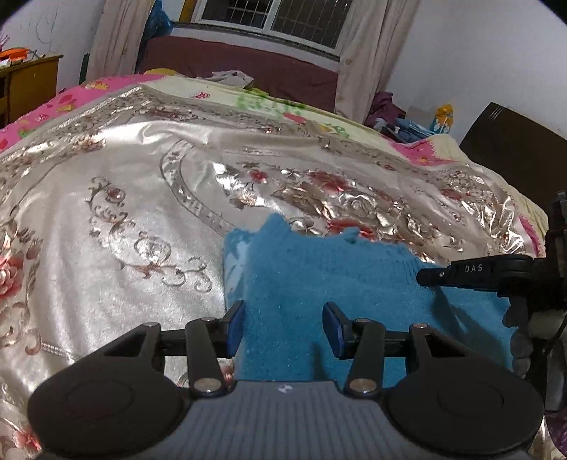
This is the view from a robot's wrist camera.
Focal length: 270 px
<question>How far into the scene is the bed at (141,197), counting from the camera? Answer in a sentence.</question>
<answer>From the lens, the bed at (141,197) is about 27.6 centimetres away.</answer>
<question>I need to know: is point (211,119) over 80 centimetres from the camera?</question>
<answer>nope</answer>
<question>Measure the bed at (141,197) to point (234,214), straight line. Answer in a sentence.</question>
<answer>The real-world distance between the bed at (141,197) and point (234,214) is approximately 11.9 centimetres.</answer>
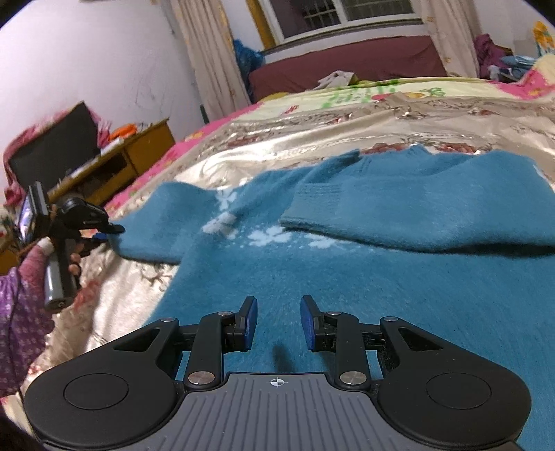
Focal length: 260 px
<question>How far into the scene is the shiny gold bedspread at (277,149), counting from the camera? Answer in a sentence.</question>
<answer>From the lens, the shiny gold bedspread at (277,149) is about 51.1 centimetres away.</answer>
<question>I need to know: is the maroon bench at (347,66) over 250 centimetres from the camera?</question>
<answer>nope</answer>
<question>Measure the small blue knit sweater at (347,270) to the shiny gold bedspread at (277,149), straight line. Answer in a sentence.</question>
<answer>The real-world distance between the small blue knit sweater at (347,270) and the shiny gold bedspread at (277,149) is approximately 37.2 centimetres.</answer>
